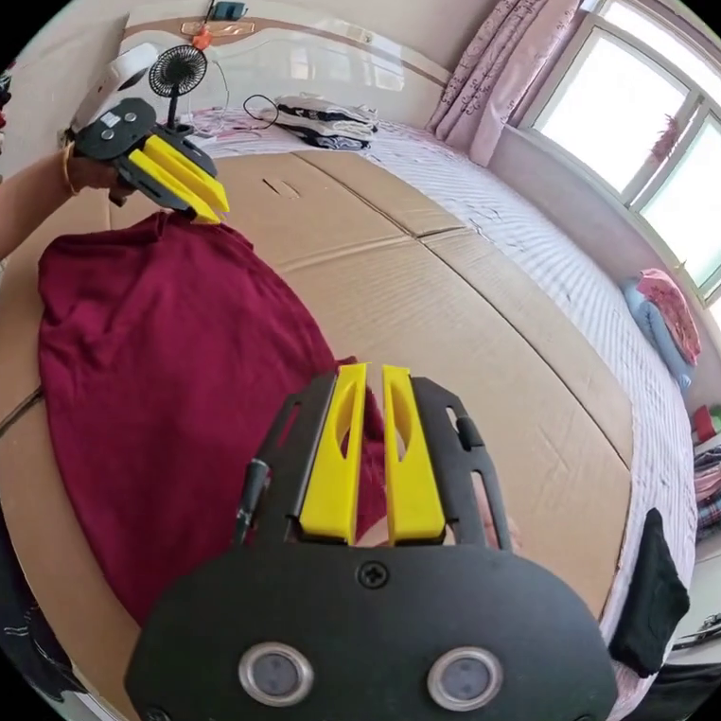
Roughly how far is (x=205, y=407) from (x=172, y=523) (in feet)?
0.372

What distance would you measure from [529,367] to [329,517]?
49.3 centimetres

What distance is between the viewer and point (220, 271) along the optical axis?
32.7 centimetres

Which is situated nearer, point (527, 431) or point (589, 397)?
point (527, 431)

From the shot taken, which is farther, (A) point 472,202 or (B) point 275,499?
(A) point 472,202

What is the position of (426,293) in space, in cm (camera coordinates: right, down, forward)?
(11.5, -11.7, 44.7)

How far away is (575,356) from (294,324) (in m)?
0.654

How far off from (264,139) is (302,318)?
928mm

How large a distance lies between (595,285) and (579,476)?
4.340ft

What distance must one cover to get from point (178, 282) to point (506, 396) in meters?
0.498

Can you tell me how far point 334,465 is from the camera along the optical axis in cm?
7.4

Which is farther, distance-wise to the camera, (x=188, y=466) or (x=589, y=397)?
(x=589, y=397)

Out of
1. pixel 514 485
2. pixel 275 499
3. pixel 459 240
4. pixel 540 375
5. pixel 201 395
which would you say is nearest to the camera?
pixel 275 499

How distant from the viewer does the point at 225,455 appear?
0.213 m

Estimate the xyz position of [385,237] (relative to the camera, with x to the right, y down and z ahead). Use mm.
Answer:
(51, -259, 522)

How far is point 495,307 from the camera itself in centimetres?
50.5

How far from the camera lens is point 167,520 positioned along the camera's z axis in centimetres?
16.7

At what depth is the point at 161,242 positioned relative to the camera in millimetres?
322

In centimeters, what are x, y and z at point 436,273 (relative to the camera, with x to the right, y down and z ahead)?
(15.0, -17.3, 49.8)

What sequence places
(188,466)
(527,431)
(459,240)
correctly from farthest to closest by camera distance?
1. (459,240)
2. (527,431)
3. (188,466)

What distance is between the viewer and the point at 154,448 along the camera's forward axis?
0.194 metres

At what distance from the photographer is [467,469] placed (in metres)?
0.069

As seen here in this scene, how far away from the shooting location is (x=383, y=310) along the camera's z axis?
385 millimetres
